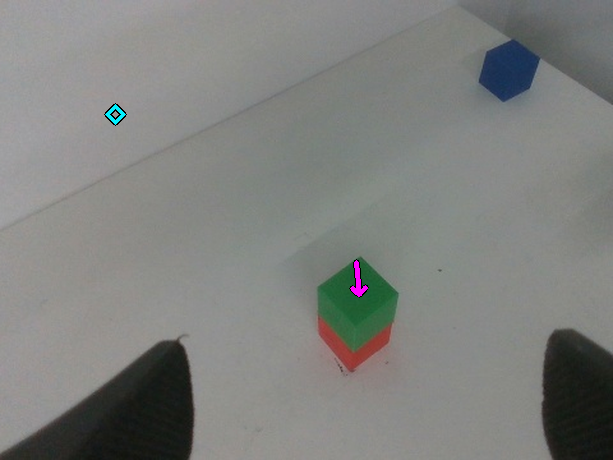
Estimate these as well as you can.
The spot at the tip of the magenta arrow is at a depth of 0.486 m.
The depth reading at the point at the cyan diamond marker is 0.667 m.
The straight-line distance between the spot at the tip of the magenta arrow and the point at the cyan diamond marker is 0.364 m.
